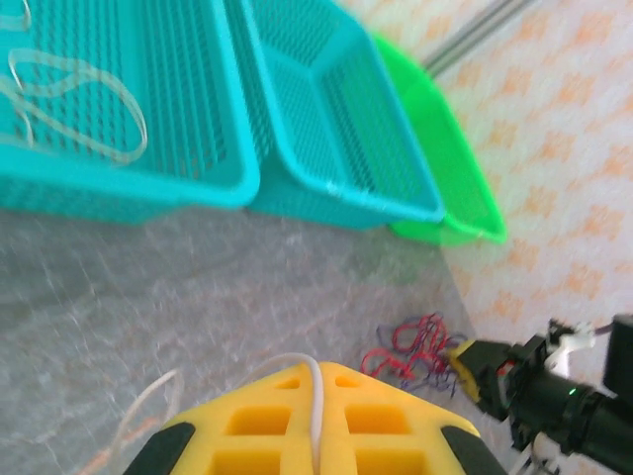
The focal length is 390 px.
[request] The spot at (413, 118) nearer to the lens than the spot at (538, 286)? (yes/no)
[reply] No.
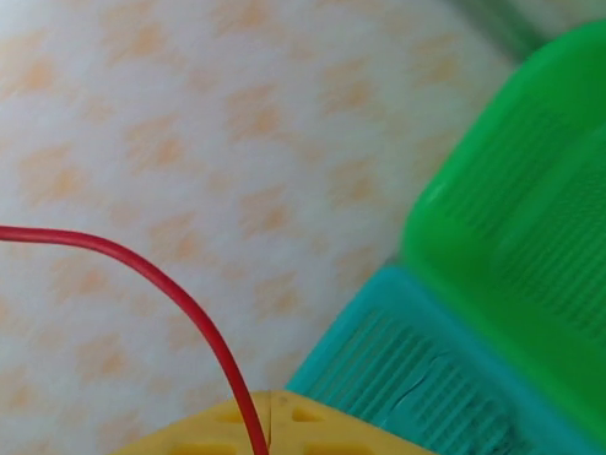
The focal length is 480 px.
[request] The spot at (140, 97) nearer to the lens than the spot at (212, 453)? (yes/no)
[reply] No.
